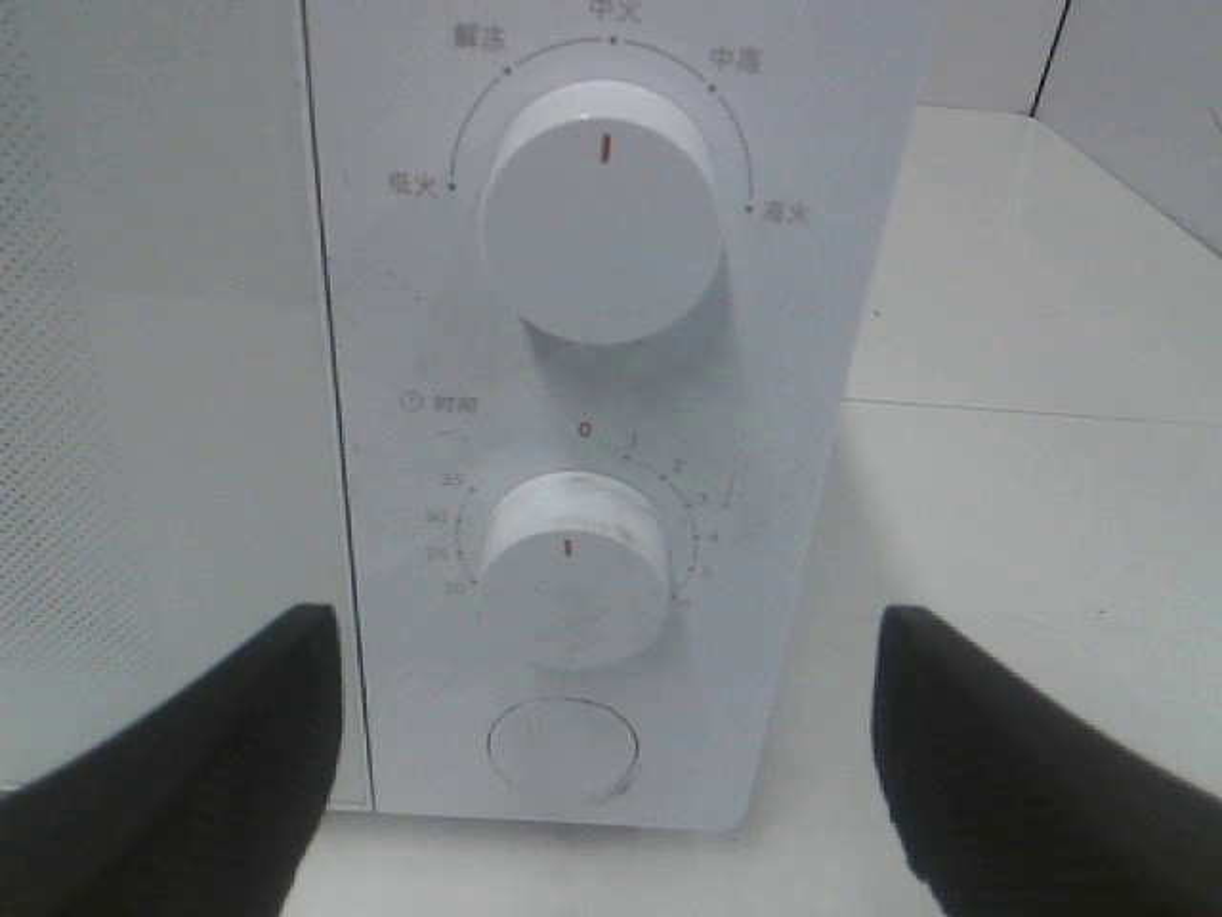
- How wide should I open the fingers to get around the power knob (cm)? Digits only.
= 3.5
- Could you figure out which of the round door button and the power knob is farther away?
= round door button
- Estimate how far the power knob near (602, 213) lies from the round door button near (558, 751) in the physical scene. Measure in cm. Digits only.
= 14.1
